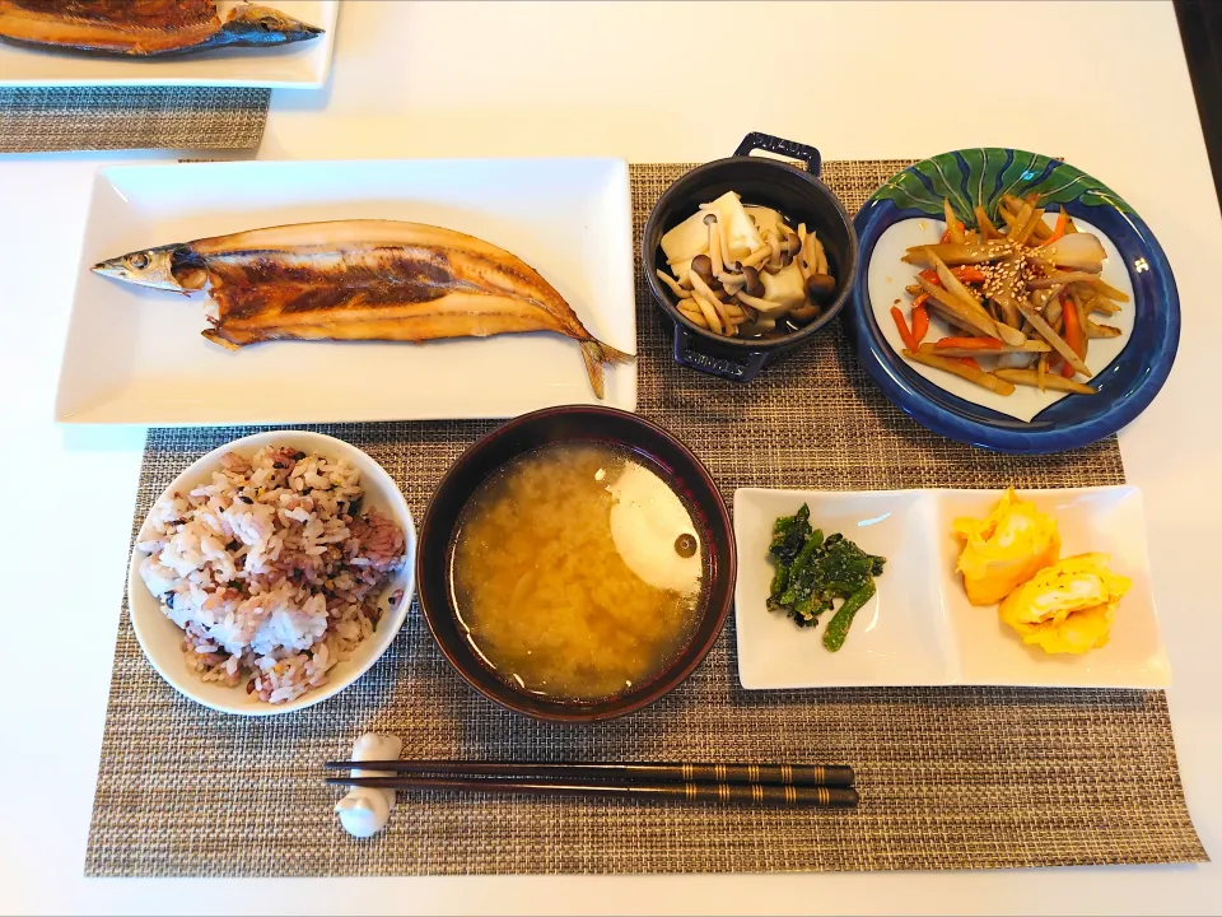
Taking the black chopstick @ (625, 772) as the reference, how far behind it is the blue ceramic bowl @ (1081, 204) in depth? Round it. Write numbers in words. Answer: six centimetres
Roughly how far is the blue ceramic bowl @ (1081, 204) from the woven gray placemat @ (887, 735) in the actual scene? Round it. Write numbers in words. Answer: twenty-six centimetres
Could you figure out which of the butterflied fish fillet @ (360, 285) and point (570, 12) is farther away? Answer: point (570, 12)
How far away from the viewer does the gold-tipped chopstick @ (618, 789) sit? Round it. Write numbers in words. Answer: thirty-eight centimetres
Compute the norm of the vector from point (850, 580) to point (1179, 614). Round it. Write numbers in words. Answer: sixteen centimetres
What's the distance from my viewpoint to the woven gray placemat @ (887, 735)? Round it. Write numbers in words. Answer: forty centimetres
